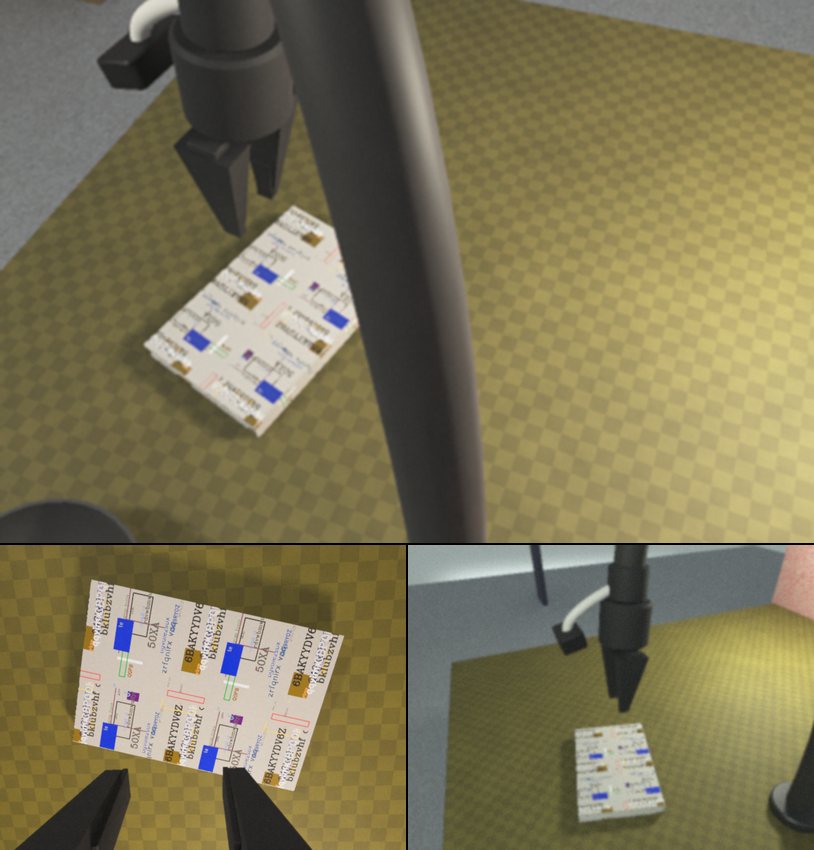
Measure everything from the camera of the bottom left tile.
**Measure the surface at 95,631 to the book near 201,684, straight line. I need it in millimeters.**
approximately 101mm

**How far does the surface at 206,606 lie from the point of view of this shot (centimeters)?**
approximately 24.3cm

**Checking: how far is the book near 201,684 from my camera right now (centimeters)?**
approximately 25.8cm

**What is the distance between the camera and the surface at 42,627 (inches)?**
approximately 10.8in

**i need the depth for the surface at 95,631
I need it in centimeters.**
approximately 25.3cm

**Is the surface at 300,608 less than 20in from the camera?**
yes

